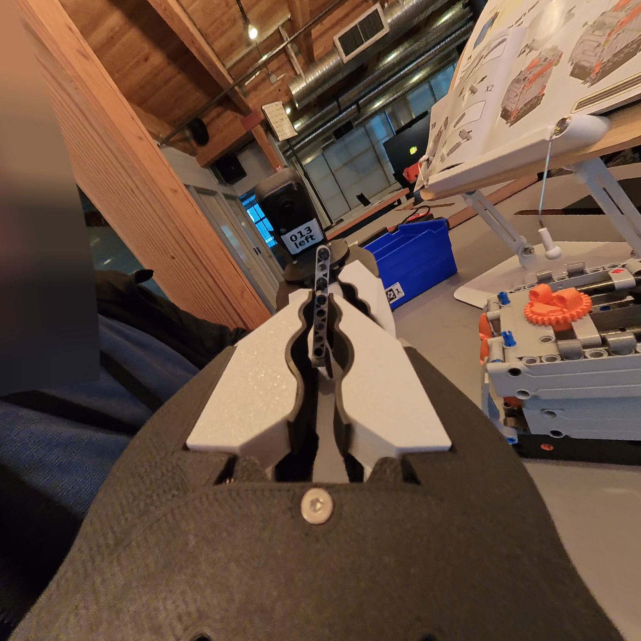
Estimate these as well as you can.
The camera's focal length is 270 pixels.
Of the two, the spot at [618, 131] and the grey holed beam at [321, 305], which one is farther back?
the spot at [618, 131]

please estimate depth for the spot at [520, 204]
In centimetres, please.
approximately 64.6 centimetres

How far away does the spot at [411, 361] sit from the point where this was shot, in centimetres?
approximately 8.9 centimetres

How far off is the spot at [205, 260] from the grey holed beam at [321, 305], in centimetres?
approximately 70.1 centimetres

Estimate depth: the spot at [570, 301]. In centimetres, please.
approximately 14.3 centimetres

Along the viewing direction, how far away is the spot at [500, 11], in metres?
approximately 0.319 metres

